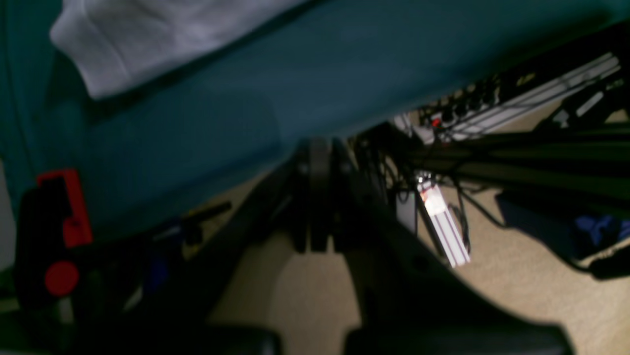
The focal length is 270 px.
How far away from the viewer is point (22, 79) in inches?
7.70

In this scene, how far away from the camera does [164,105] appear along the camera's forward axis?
0.182 meters

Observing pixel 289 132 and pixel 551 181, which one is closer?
pixel 289 132

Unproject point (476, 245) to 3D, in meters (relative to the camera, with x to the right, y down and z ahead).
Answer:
(0.541, 0.224, 0.922)

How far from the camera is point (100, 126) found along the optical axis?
190 millimetres

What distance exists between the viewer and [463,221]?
903 mm

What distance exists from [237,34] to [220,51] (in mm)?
17

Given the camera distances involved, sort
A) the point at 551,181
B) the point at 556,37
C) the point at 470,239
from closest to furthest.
the point at 556,37
the point at 551,181
the point at 470,239

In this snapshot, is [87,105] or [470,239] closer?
[87,105]

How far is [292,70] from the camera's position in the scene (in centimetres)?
16.8

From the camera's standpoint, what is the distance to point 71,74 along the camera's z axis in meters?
0.189

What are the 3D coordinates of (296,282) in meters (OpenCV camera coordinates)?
(-0.091, 0.383, 1.008)

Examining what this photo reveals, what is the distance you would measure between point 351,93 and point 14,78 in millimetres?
254

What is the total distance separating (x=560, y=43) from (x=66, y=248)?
34.5 centimetres

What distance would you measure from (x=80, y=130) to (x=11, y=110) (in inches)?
2.53

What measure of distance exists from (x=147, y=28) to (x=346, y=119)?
132 millimetres

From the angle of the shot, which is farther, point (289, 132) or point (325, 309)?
point (325, 309)

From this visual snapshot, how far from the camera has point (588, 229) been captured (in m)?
0.232

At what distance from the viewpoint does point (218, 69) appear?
17.4 centimetres

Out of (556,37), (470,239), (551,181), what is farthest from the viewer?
(470,239)

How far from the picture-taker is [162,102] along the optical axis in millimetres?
182

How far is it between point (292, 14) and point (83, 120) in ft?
0.549

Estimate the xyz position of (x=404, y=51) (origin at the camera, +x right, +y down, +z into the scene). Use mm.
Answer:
(50, -76, 157)
